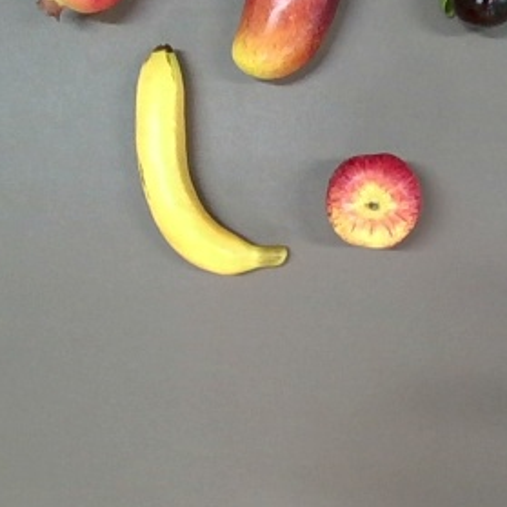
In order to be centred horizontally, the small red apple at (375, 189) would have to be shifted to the left.
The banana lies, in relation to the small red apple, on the left side of it in the image.
